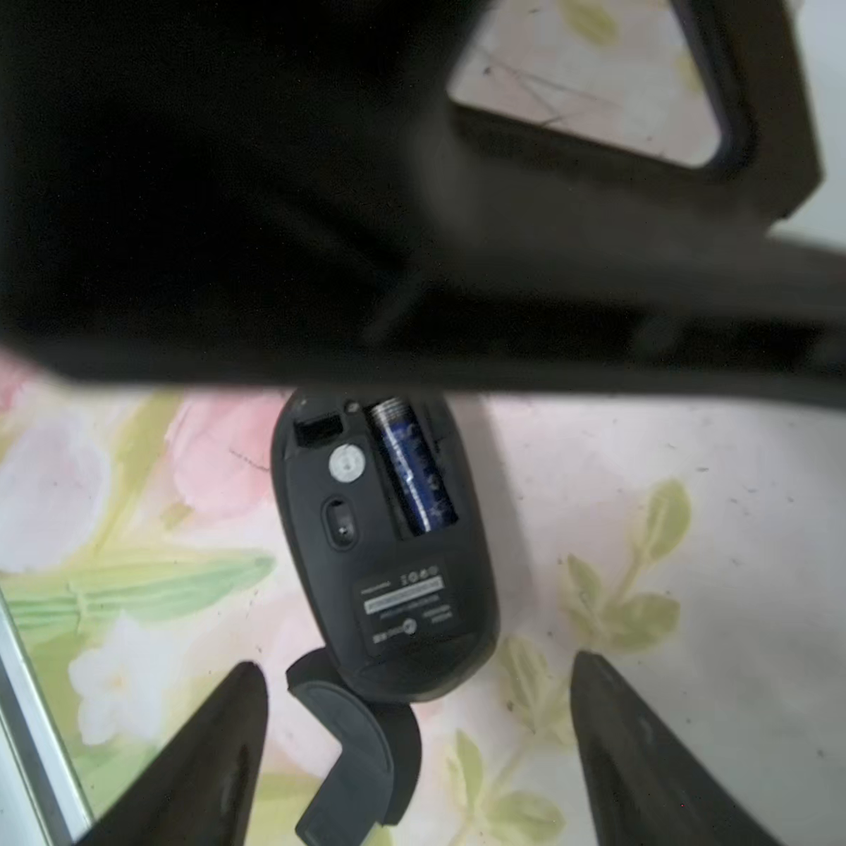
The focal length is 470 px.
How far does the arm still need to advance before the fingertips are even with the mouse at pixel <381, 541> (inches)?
1.8

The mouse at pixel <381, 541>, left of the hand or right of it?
left

